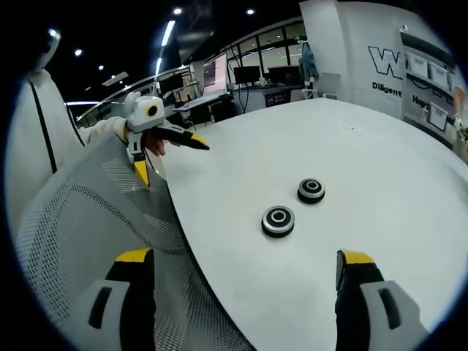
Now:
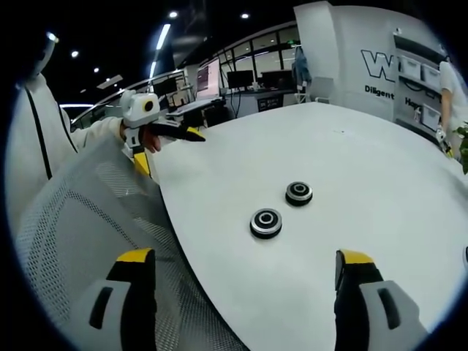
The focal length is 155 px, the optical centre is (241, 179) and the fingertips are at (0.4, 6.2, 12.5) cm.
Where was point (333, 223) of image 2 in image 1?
[344, 221]
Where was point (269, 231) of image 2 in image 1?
[281, 230]
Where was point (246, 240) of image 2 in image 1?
[257, 239]
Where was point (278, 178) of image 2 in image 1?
[289, 174]
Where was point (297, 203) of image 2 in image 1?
[310, 201]
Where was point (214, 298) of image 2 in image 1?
[221, 297]
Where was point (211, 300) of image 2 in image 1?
[218, 298]
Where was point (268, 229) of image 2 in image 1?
[281, 228]
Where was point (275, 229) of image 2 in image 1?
[287, 228]
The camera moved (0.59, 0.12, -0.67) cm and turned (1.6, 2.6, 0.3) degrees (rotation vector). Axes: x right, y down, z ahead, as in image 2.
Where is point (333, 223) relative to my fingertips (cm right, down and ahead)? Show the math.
In image 1: (344, 221)
Lens distortion: too large to triangulate
Depth ≈ 18.9 cm
Right of the camera ≈ 13.2 cm
Down from the camera ≈ 6.3 cm
Offset = (right, down, depth) - fingertips = (13.2, 6.3, 18.9) - (0.4, 6.2, 12.5) = (12.8, 0.1, 6.4) cm
Would closing now pinch that exact spot? no
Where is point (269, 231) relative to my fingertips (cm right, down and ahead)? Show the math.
In image 1: (281, 230)
Lens distortion: small
Without the rotation = (281, 230) rotated by (-1.6, -2.6, -0.3) degrees = (274, 234)
Disparity in x = 274 - 269 = 5 px, too small to triangulate
Depth ≈ 18.5 cm
Right of the camera ≈ 3.5 cm
Down from the camera ≈ 6.6 cm
Offset = (right, down, depth) - fingertips = (3.5, 6.6, 18.5) - (0.4, 6.2, 12.5) = (3.1, 0.4, 6.0) cm
Would closing now pinch that exact spot? no
